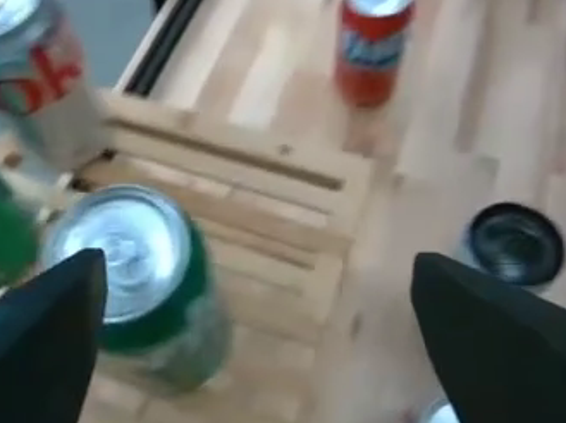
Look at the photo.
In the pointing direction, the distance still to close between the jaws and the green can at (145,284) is 7.3 centimeters.
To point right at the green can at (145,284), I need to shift 3.3 centimeters left and 4.6 centimeters down.
